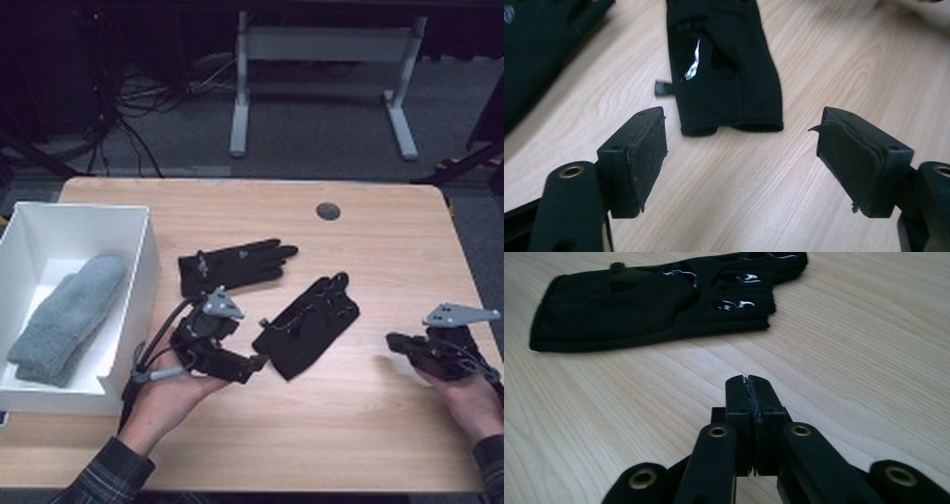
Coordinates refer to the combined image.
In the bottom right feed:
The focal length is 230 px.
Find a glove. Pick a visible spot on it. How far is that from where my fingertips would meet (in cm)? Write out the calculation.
Where the fingertips would meet: at (744, 391), depth ≈ 11.2 cm
Glove: at (652, 303), depth ≈ 16.9 cm
Ahead = object depth − fingertip depth = 16.9 − 11.2 = 5.7 cm
Right of the fingertips ≈ -6.4 cm
Down from the fingertips ≈ -6.1 cm
Total distance = √(ahead² + right² + down²) = √(5.7² + (-6.4)² + (-6.1)²) = 10.5 cm
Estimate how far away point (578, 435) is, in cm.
13.5
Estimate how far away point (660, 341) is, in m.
0.17
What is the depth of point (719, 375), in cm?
15.0
